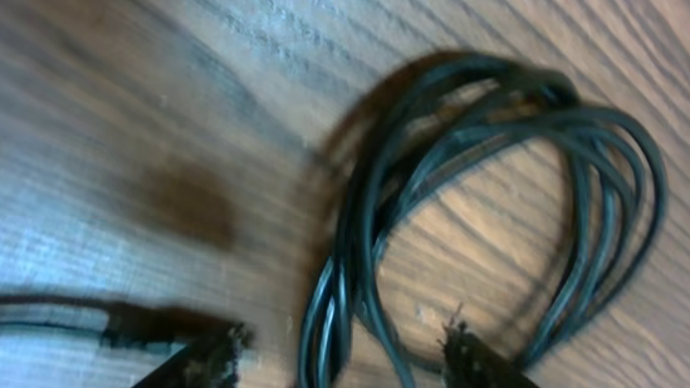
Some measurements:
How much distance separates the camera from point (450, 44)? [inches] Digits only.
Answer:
4.4
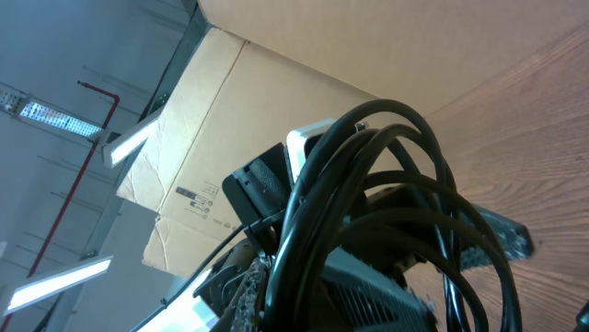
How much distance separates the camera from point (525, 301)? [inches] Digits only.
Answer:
14.4
